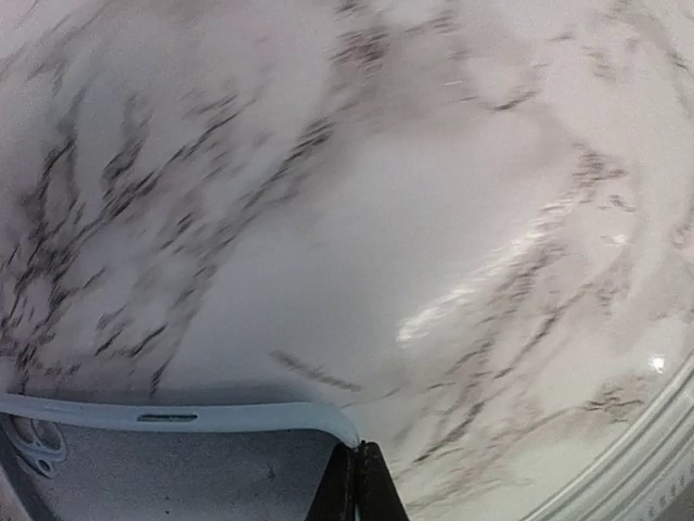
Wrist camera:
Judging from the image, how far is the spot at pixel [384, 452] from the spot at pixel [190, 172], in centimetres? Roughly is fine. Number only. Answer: 11
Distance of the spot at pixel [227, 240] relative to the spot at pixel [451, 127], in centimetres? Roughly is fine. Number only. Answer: 7
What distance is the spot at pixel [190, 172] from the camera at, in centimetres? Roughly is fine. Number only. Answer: 9
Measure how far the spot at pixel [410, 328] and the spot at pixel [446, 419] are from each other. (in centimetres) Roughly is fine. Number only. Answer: 4
